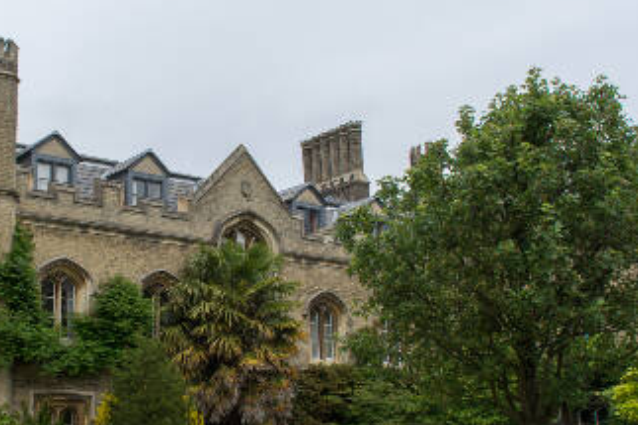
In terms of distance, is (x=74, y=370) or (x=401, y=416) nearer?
(x=74, y=370)

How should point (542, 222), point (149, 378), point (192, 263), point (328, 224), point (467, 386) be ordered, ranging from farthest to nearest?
point (328, 224) > point (192, 263) > point (149, 378) > point (467, 386) > point (542, 222)

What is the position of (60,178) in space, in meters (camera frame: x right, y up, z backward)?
(-6.91, 0.90, -26.77)

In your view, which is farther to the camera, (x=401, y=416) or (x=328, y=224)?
(x=328, y=224)

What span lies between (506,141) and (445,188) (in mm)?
1050

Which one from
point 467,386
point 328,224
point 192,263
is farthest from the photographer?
point 328,224

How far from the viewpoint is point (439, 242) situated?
1411cm

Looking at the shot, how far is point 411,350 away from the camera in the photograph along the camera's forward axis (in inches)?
604

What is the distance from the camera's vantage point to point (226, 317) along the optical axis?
2517 cm

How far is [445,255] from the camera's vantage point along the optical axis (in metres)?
14.0

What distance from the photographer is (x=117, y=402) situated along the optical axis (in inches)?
819

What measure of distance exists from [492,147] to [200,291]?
1322 centimetres

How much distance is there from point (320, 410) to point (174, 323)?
4807 mm

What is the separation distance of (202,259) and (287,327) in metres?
2.86

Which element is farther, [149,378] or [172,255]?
[172,255]

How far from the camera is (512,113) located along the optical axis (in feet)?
46.3

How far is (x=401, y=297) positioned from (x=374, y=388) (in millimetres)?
14409

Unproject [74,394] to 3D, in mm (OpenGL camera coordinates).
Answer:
(-5894, -4390, -24110)

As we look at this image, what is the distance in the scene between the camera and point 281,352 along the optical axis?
25610 millimetres

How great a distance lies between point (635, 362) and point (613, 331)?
4.29ft

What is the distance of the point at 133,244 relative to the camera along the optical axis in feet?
86.5

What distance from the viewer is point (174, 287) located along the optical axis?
85.7ft

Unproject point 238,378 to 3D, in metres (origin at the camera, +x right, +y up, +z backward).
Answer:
(-1.95, -4.00, -24.51)
